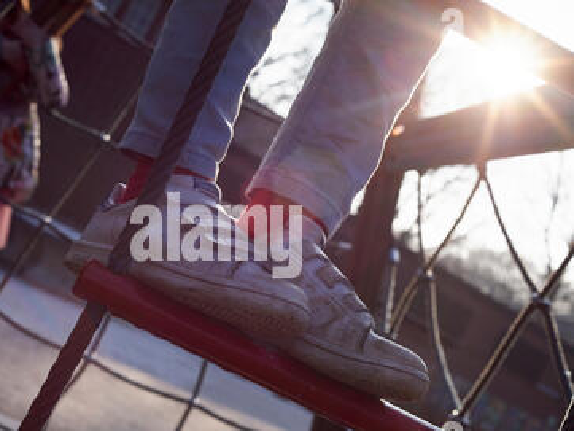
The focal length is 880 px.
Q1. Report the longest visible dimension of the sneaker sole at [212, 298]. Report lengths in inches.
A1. About 7.9 in

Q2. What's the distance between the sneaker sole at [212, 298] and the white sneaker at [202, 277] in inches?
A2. About 0.8 in

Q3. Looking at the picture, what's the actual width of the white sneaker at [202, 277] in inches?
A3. About 3.0 in

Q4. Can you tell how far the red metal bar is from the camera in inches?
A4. About 27.1 in

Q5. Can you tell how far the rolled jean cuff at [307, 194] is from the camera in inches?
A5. About 32.4 in

